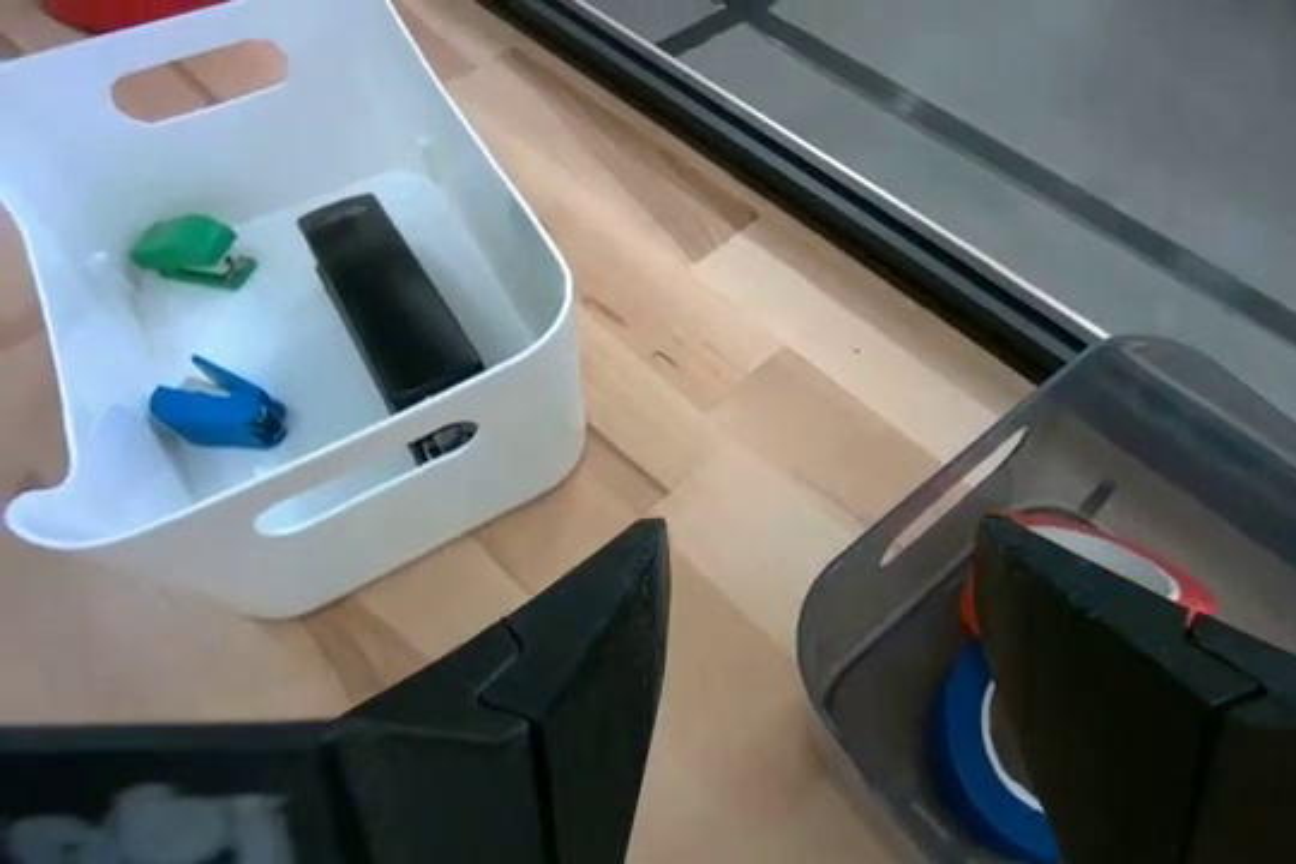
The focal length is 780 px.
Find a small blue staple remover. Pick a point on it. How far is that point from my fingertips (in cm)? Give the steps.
Where the fingertips would meet: pixel (837, 565), depth ≈ 10.9 cm
Small blue staple remover: pixel (222, 416), depth ≈ 25.5 cm
Forward = object depth - fingertip depth = 25.5 - 10.9 = 14.6 cm
Right of the fingertips ≈ -18.9 cm
Down from the fingertips ≈ -2.4 cm
Straight-line distance = √(forward² + right² + down²) = √(14.6² + (-18.9)² + (-2.4)²) = 24.0 cm
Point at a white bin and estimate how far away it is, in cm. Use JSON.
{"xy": [253, 524], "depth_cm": 18.8}
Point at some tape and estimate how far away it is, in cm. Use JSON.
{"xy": [978, 766], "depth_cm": 20.2}
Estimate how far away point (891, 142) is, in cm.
170.2
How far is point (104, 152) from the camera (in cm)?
27.7
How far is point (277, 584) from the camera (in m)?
0.215
